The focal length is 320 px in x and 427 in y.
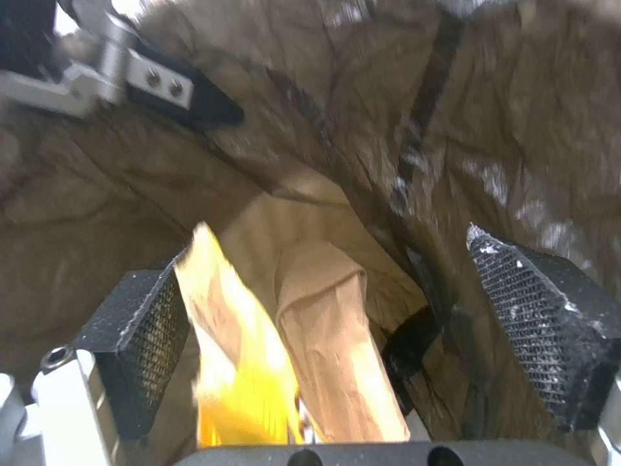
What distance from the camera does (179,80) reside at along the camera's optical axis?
5.97 inches

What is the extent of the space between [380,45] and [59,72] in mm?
142

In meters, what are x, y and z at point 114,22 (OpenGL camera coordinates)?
(-0.080, 0.064, -0.126)

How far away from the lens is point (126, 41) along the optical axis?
0.433 ft

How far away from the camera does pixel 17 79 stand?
109 mm

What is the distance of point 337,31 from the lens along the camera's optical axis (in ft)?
0.536

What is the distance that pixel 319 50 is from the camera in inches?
6.60

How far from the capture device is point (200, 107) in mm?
161

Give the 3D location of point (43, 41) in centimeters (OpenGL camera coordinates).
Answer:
(-9.7, 5.2, -11.3)

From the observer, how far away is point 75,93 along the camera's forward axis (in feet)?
0.407

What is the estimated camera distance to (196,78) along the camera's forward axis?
0.518ft

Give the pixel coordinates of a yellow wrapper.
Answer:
(240,362)

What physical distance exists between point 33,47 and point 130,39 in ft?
0.108
